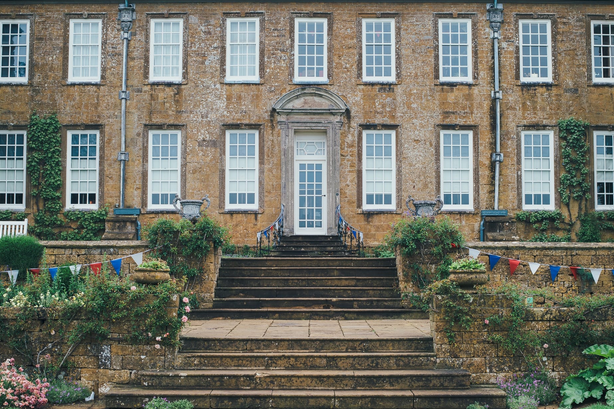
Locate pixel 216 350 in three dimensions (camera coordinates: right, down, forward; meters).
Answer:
(-1.28, 2.07, 8.35)

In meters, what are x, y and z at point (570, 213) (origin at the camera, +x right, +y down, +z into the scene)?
(7.23, 0.25, 16.15)

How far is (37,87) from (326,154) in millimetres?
8264

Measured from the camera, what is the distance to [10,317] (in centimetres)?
813

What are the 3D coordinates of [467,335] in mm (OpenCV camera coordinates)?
(2240, 1815, 8180)

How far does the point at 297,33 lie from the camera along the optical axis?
16553 mm

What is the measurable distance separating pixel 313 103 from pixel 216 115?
2.71m

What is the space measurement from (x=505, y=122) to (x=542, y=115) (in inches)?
42.2

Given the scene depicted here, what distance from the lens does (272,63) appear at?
16.4m

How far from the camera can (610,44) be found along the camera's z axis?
16674mm

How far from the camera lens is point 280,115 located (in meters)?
16.3

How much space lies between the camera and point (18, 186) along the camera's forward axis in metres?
16.4

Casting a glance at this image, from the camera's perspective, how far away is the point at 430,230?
11520 millimetres

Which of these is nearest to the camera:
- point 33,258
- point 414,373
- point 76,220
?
point 414,373

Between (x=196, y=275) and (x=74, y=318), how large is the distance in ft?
11.7

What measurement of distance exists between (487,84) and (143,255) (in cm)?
1049

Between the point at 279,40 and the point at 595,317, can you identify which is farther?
the point at 279,40

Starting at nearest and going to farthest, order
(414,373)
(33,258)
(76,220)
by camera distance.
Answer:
(414,373) < (33,258) < (76,220)

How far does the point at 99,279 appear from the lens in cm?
835

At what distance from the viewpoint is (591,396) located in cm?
758

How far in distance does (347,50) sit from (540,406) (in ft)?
37.3

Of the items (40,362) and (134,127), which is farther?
(134,127)

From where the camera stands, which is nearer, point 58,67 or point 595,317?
point 595,317
